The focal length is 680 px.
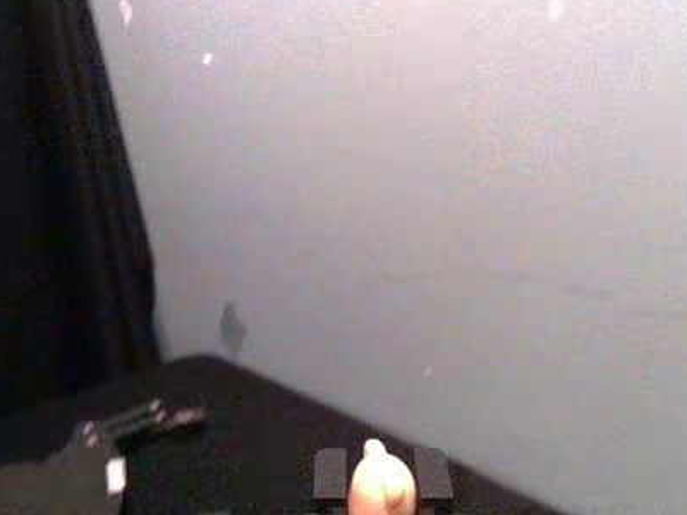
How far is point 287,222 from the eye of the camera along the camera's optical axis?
0.696 metres

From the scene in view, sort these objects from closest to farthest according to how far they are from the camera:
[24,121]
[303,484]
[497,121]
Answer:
1. [497,121]
2. [303,484]
3. [24,121]

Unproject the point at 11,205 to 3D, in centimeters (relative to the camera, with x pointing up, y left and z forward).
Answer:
(7.2, 45.8, 93.1)

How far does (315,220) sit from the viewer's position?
659mm

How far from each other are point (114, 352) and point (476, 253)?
25.89 inches

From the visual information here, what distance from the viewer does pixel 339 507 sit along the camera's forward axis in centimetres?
14.3

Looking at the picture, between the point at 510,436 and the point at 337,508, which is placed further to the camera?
the point at 510,436

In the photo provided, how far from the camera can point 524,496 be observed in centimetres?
52.3

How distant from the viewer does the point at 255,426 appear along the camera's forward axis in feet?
2.274

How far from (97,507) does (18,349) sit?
2.278 ft

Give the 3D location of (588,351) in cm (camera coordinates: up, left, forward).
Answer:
(-6.4, -16.7, 45.9)

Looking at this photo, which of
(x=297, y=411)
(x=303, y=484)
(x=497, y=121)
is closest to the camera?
(x=497, y=121)

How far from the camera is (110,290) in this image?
0.967 meters

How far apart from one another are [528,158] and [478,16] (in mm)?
103

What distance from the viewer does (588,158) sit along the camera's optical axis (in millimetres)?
422

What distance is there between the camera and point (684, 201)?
383mm

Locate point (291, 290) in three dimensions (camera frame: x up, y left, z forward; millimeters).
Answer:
(-36, 56, 724)

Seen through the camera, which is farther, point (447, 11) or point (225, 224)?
point (225, 224)

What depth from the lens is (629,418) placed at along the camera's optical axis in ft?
1.469

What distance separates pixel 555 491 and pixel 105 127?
0.742m

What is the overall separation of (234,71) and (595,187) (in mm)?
415

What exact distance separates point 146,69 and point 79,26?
0.154 metres

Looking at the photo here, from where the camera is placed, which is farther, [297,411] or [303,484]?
[297,411]
